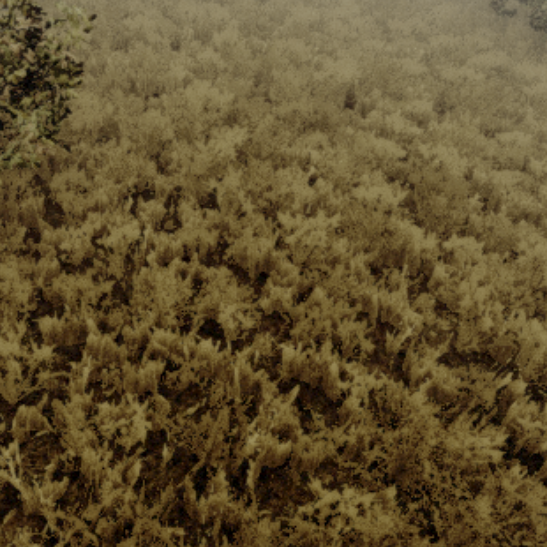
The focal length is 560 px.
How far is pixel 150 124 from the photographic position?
641 centimetres

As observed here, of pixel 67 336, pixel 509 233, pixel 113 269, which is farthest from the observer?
pixel 509 233

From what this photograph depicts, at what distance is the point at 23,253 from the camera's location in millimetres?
5143

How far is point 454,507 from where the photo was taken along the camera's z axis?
3.88 m

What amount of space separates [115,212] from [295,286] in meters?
1.87

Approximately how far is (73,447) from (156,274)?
54.3 inches

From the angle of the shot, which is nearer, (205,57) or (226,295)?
(226,295)

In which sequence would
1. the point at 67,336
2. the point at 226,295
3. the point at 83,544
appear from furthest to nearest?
the point at 226,295 > the point at 67,336 > the point at 83,544

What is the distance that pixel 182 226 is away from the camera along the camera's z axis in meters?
5.80

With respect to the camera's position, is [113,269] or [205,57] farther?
[205,57]

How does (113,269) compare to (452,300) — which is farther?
(452,300)

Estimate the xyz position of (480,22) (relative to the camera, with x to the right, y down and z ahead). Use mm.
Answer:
(4561, -5645, 12523)

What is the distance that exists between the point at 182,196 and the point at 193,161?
27.8 inches

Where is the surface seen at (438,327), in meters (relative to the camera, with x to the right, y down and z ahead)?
(1.46, 0.43, 5.63)

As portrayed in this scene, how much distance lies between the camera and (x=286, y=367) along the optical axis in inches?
184

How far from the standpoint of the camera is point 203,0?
11.3m

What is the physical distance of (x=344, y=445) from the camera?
4.50 m

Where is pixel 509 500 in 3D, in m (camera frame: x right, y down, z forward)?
(1.42, 1.35, 4.12)

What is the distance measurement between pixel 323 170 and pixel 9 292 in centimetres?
396

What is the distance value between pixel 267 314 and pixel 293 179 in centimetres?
154

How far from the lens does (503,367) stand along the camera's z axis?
5.43 meters

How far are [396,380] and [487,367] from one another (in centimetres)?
89

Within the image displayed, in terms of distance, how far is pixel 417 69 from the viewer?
9.62m
